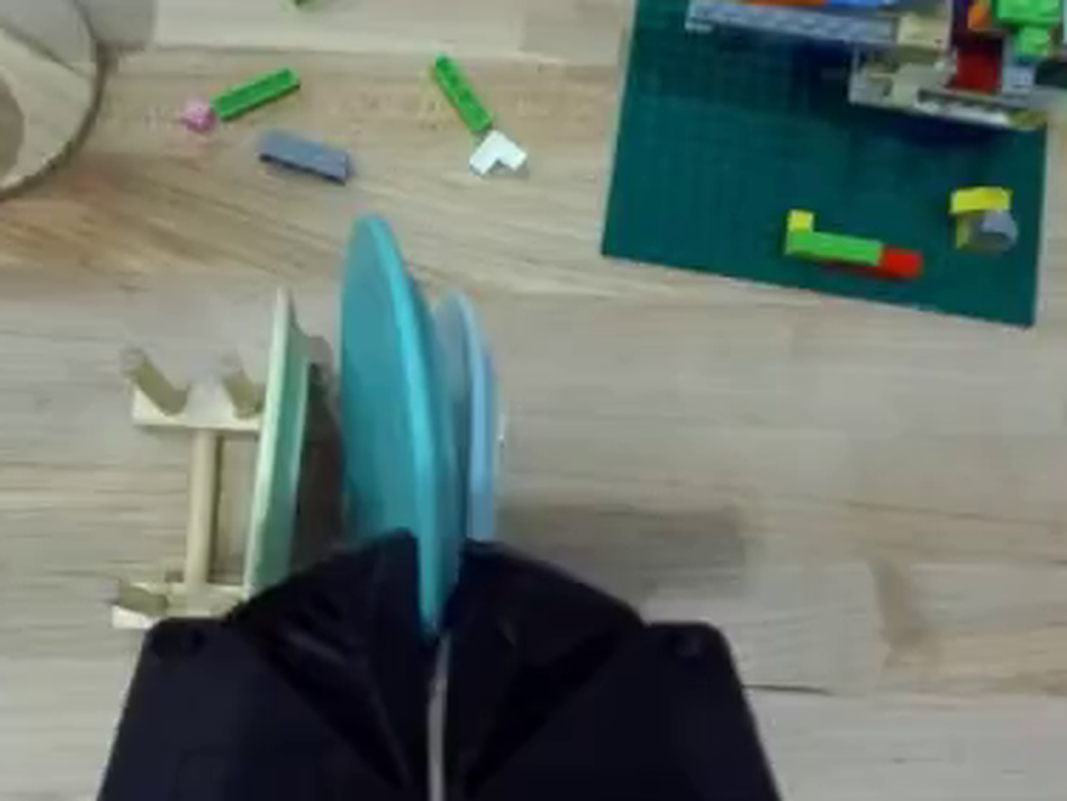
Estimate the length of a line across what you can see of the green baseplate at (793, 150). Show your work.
True size ~ 15.9 cm
Endpoints: (621, 121), (1043, 193)
Size in the image = sqrt((1043 - 621)**2 + (193 - 121)**2) = 428 px
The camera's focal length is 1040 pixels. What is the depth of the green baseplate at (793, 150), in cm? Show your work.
Distance = focal length * true size / size in the image = 1040 * 15.9 / 428 = 38.6 cm
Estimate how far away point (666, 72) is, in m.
0.39
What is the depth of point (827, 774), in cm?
35.0
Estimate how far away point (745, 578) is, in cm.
36.0
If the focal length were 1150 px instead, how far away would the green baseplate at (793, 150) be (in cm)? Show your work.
Distance = focal length * true size / size in the image = 1150 * 15.9 / 428 = 42.7 cm
